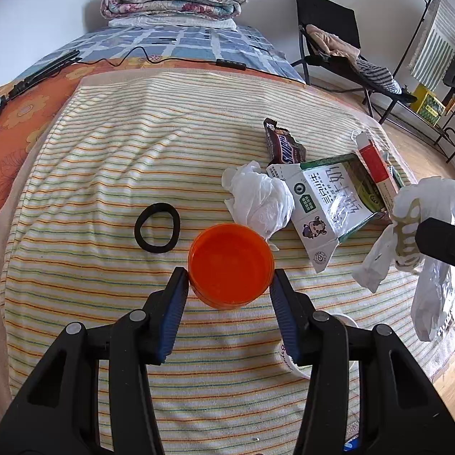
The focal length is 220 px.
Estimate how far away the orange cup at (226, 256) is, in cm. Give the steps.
Real span ≈ 4.5 cm
Edge pixels: (214, 225), (245, 305)
Span in pixels = √((245 - 214)² + (305 - 225)²) = 86 px
Depth = focal length × real span / span in pixels = 220 × 4.5 / 86 = 11.5 cm
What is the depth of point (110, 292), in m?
0.131
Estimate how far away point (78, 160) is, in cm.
18.1
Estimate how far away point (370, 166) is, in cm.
18.7
